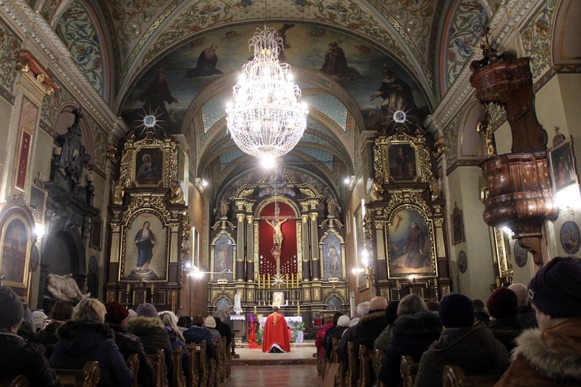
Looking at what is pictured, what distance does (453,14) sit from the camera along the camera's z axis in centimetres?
1190

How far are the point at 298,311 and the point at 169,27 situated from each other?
12.6 meters

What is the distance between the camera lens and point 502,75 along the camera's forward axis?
798cm

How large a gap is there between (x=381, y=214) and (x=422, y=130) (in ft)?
8.89

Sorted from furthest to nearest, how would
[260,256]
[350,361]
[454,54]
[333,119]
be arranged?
[260,256] → [333,119] → [454,54] → [350,361]

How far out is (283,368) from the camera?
11.0 meters

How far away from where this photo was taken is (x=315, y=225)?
23.6 meters

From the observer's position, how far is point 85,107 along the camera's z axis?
11.8m

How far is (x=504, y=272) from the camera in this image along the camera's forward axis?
35.8 ft

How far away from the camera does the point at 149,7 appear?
12340 mm

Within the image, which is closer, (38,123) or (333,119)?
(38,123)

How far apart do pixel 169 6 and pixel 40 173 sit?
17.9 feet

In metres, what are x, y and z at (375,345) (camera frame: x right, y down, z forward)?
(0.77, 1.37, 4.42)

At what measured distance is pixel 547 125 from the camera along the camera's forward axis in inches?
293

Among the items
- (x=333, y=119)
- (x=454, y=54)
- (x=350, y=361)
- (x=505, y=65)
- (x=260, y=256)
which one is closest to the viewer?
(x=350, y=361)

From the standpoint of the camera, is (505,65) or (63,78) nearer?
(505,65)

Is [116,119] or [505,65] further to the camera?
[116,119]

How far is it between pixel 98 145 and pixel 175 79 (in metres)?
3.12

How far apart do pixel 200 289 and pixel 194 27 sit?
10.1 meters

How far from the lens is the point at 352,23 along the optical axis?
1342 cm

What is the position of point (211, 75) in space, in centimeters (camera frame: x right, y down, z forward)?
(-240, -359, 1482)

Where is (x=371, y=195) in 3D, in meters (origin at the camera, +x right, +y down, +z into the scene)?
(2.29, 0.06, 13.78)

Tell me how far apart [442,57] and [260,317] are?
1201 cm
